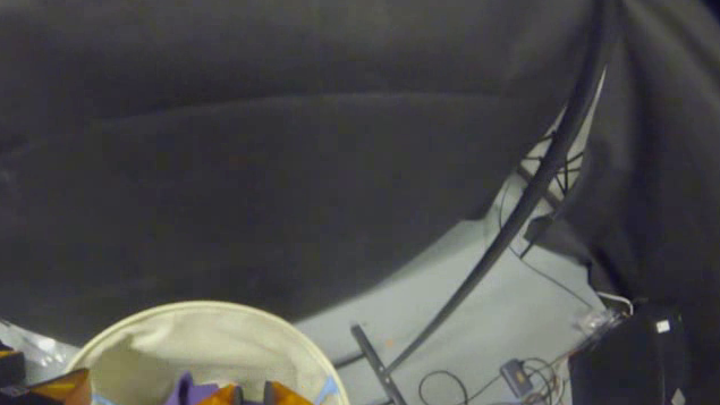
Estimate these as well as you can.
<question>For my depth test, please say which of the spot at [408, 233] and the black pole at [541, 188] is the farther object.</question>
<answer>spot at [408, 233]</answer>
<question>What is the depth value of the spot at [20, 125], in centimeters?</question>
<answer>29.0</answer>
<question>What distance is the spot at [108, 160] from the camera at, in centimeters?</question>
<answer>38.3</answer>
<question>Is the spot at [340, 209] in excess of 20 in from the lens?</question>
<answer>Yep.</answer>
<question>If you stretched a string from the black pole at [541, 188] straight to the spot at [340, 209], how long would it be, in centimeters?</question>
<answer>40.9</answer>
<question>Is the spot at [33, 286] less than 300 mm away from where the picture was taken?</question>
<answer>Nope.</answer>
